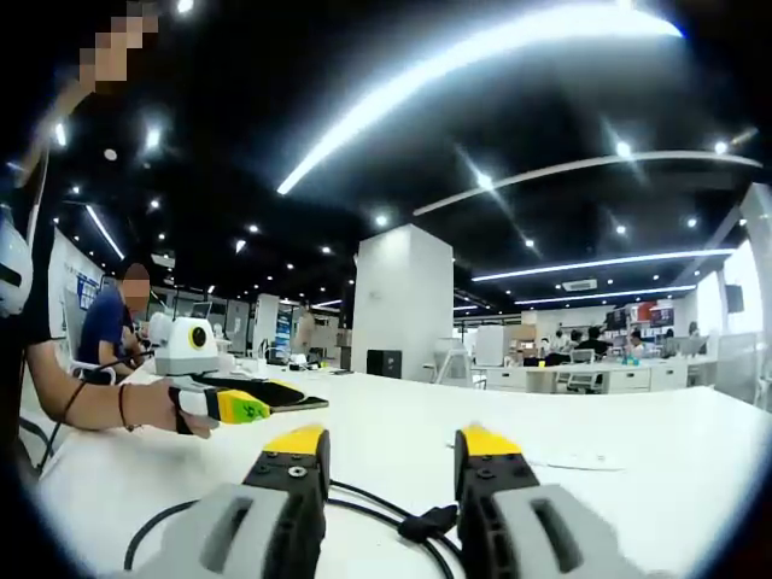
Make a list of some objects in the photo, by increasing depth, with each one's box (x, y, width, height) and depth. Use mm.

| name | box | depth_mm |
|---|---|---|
| white cabinet | [486, 367, 41, 25] | 2136 |
| office chair | [571, 349, 24, 14] | 2342 |
| cardboard box | [507, 324, 30, 17] | 2597 |
| black box | [367, 350, 35, 29] | 2810 |

